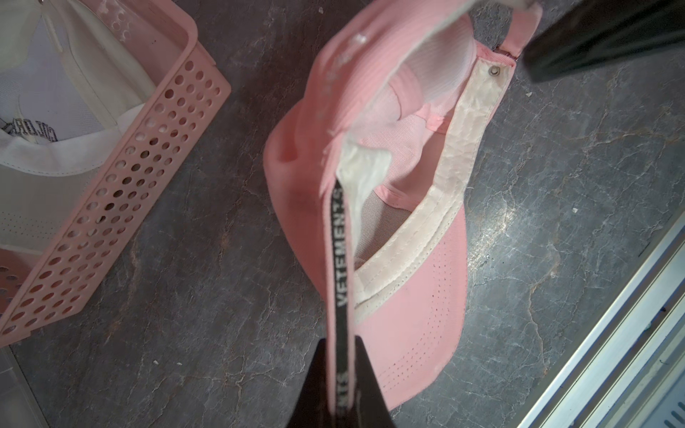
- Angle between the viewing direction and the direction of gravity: 3 degrees
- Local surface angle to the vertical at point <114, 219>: 4 degrees
